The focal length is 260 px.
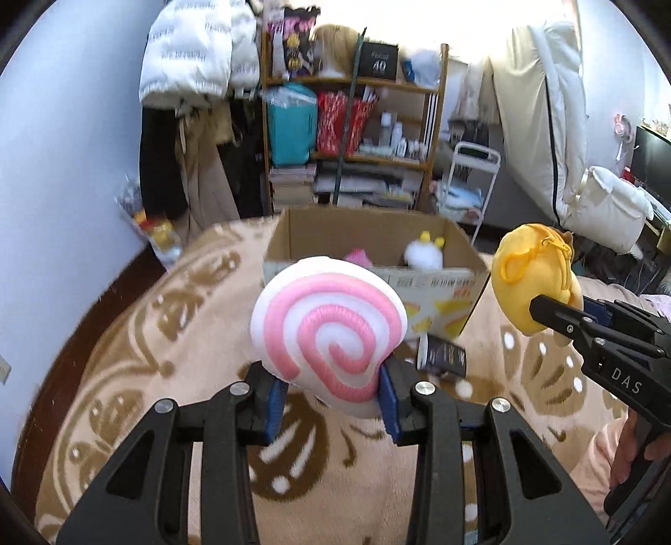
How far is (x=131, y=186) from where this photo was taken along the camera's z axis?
0.773 meters

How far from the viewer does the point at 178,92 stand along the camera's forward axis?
47.6cm

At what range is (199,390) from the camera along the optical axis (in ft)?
0.799

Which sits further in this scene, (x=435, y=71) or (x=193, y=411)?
(x=435, y=71)

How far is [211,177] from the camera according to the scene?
3.007ft

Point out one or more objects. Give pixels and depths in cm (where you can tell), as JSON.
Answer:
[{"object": "pink-swirl plush", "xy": [329, 325], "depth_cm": 8.8}, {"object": "cardboard box", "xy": [378, 269]}]

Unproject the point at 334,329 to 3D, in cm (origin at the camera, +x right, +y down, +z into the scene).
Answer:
(0.1, 2.0, 8.9)

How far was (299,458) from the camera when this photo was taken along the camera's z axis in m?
0.205

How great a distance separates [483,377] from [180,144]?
1.081 metres

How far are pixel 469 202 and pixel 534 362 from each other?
755mm

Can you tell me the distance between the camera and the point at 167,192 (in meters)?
0.810

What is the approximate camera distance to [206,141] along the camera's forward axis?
822mm

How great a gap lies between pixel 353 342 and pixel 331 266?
28 millimetres

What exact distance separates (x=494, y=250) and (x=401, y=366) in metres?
1.450

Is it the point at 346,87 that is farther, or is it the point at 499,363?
the point at 346,87

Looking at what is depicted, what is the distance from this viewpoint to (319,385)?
0.289ft

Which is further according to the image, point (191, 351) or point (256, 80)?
point (256, 80)

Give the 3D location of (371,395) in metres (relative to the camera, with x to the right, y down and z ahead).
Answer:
(0.015, 0.047, 0.092)
